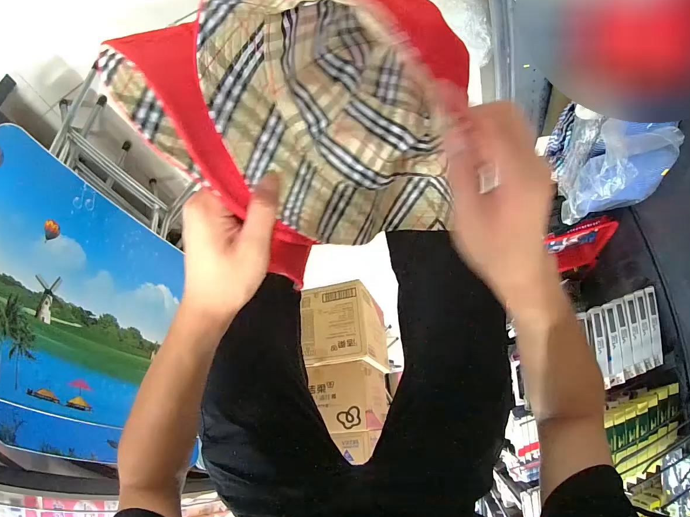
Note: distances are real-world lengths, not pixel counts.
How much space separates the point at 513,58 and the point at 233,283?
549 mm

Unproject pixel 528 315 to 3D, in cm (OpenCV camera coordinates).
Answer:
(14.5, 4.8, 25.6)

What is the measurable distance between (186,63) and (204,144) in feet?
0.170

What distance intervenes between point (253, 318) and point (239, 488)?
0.234 metres

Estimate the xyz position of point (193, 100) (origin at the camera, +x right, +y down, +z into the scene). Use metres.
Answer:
(-0.087, -0.091, 0.181)

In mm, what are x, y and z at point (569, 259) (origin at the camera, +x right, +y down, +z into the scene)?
(733, 20, 1016)

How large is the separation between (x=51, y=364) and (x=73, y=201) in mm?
285

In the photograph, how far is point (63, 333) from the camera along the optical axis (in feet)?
1.400

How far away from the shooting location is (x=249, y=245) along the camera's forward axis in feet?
0.776

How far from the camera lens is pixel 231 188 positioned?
227 mm

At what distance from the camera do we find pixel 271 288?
0.438 metres

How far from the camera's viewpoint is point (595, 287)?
104.5 cm

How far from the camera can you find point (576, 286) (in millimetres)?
1101

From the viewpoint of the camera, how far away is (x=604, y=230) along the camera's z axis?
35.13 inches

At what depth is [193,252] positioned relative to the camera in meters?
0.240

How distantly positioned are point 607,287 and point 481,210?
1172mm

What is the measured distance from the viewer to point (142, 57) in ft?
0.520
